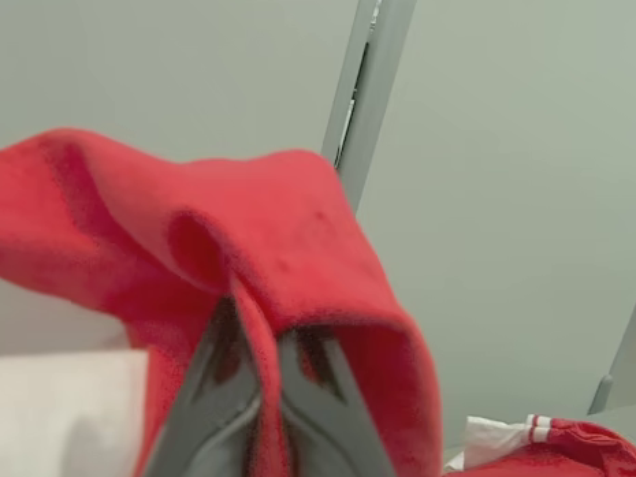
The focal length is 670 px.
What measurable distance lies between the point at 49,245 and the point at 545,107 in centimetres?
103.9

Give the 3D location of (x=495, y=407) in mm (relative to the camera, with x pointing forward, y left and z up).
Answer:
(1277, -334, -318)

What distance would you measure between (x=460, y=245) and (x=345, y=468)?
97.2 centimetres

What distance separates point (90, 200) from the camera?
10.5 cm

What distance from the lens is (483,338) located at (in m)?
1.16

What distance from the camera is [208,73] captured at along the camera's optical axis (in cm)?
63.7

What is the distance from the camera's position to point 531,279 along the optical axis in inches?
47.15

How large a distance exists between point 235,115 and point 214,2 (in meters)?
0.11

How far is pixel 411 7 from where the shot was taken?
0.79 metres

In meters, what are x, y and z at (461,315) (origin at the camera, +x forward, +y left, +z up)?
(1.085, -0.228, -0.122)

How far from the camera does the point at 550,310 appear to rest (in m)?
1.28

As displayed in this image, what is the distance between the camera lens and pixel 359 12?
747 mm

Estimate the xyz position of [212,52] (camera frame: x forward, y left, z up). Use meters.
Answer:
(0.634, 0.099, 0.178)

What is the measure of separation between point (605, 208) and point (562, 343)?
276 millimetres

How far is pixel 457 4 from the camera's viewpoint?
84.5 cm

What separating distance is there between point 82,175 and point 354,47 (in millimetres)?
689

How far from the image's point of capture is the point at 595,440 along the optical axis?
49.3cm
